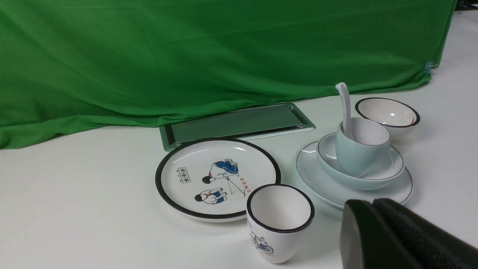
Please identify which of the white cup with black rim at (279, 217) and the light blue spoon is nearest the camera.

white cup with black rim

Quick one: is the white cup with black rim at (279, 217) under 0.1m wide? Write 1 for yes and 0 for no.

1

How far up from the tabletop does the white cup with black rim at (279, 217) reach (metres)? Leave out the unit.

0.078

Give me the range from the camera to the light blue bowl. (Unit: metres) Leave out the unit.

0.514

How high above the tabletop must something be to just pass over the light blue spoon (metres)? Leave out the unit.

0.147

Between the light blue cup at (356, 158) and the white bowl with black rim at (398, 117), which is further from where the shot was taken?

white bowl with black rim

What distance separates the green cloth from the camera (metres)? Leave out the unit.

0.586

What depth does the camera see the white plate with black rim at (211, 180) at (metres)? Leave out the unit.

0.526

